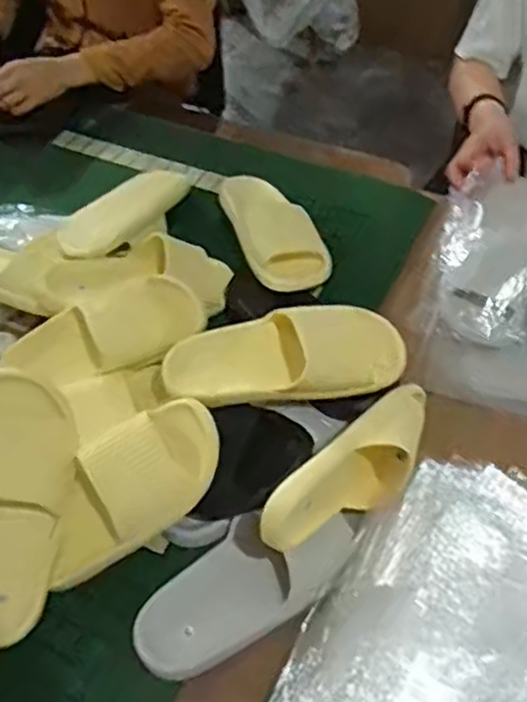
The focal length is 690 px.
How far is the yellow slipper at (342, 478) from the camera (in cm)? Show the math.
Opposite edges: (261, 538), (425, 397)
Actual size parallel to the image plane ≈ 21.8 cm
Apparent size = sqrt((425 - 261)^2 + (538 - 397)^2) = 216 px
Distance from the camera = focal length * actual size / apparent size = 690 * 21.8 / 216 = 69.6 cm
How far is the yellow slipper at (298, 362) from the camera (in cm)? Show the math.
Opposite edges: (161, 364), (406, 346)
Actual size parallel to the image plane ≈ 25.8 cm
Apparent size = sqrt((406 - 161)^2 + (364 - 346)^2) = 246 px
Distance from the camera = focal length * actual size / apparent size = 690 * 25.8 / 246 = 72.4 cm
